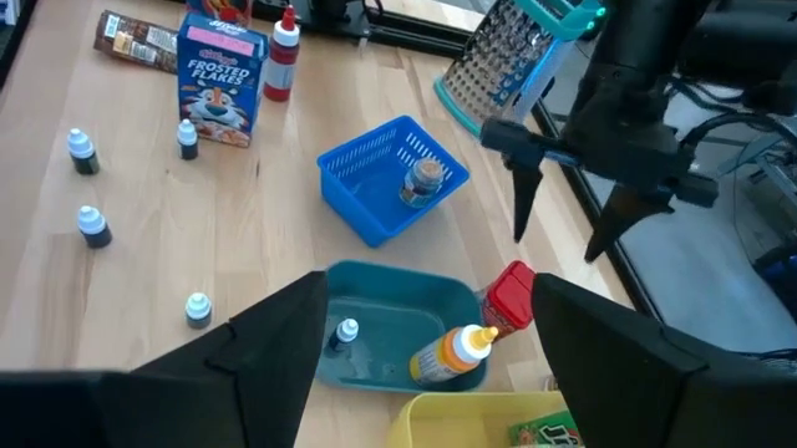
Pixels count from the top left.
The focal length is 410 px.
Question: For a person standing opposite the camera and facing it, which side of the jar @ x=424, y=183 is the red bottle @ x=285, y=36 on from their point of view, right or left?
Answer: right

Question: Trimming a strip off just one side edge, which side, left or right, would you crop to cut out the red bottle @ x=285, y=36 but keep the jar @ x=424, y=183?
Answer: left

